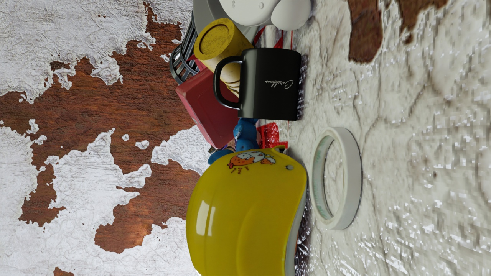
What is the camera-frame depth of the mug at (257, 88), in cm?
46.0
